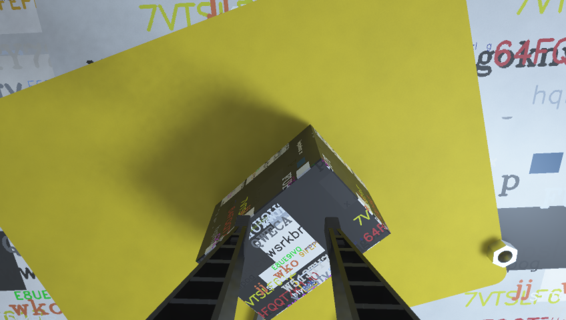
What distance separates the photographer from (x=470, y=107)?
265 mm

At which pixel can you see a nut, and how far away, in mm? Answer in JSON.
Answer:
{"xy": [503, 257], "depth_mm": 308}

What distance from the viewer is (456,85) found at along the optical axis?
0.850 ft

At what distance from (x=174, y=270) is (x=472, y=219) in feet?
0.86

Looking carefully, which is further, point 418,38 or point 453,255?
point 453,255

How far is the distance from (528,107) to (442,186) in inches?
3.35

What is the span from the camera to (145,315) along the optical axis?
13.08 inches

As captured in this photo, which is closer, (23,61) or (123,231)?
(23,61)

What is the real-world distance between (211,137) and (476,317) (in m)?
0.30

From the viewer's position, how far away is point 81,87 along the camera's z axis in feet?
0.84

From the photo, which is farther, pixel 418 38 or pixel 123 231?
pixel 123 231

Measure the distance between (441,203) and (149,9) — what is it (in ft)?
0.87

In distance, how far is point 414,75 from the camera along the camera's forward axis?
0.26 m

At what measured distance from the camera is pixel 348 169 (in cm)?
26.5

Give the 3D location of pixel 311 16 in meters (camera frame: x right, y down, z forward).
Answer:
(0.019, -0.098, 0.242)

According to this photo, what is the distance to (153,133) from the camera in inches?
10.63

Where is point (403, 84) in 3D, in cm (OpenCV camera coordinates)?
(8.8, -5.5, 25.9)

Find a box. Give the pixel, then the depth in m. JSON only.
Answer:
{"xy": [294, 221], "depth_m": 0.212}

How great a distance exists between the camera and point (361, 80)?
25.7cm
